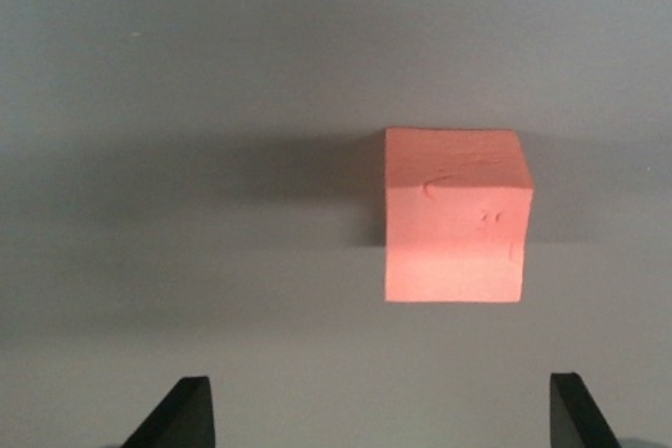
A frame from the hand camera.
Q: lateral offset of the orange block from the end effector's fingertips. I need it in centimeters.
right by 2.6
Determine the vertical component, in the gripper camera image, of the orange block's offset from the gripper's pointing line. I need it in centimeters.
up by 3.4
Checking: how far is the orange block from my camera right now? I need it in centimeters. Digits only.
24.3
